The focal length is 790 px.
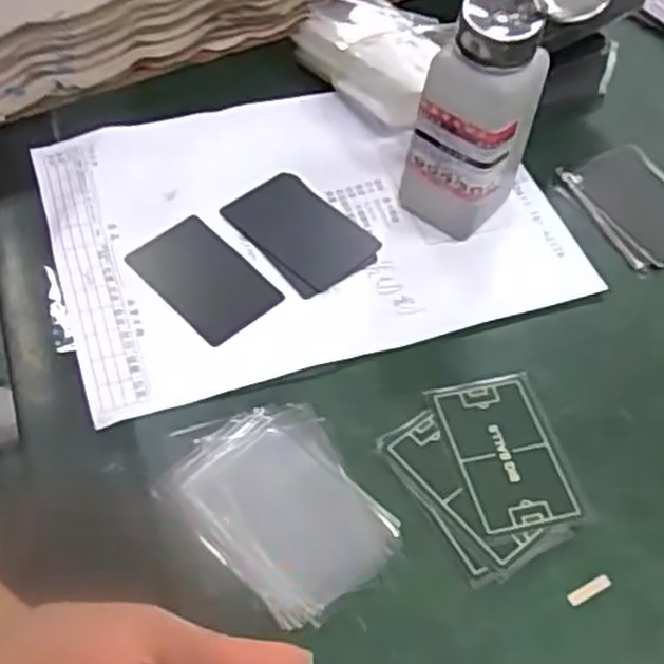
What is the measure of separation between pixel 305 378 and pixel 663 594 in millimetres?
201

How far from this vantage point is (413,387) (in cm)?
42.3

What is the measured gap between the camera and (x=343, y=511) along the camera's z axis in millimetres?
378

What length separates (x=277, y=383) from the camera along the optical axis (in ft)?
1.373

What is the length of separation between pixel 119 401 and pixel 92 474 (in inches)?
1.59

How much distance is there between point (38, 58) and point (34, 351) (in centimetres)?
19.4

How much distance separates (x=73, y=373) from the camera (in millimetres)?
423

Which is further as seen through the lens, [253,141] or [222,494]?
[253,141]

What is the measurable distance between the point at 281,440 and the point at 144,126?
246mm

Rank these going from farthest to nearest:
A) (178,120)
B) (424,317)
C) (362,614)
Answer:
(178,120) → (424,317) → (362,614)

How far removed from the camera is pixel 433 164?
462 mm

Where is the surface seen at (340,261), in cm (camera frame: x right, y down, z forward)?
(0.4, -4.0, 47.1)

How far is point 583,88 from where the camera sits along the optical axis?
567 millimetres

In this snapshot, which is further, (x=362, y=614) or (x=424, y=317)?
(x=424, y=317)

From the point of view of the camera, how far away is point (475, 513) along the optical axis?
382mm

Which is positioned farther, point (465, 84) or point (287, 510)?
point (465, 84)

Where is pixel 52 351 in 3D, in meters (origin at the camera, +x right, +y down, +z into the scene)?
(-0.155, 0.011, 0.432)

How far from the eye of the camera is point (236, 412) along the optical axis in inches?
16.10

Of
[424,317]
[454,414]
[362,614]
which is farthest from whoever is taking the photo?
[424,317]

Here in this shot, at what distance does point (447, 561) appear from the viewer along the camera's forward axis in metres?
0.369

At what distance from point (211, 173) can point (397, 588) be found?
0.282 m

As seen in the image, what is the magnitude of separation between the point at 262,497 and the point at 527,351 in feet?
0.556

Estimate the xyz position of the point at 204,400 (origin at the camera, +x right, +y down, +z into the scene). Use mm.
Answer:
(-67, 36, 411)
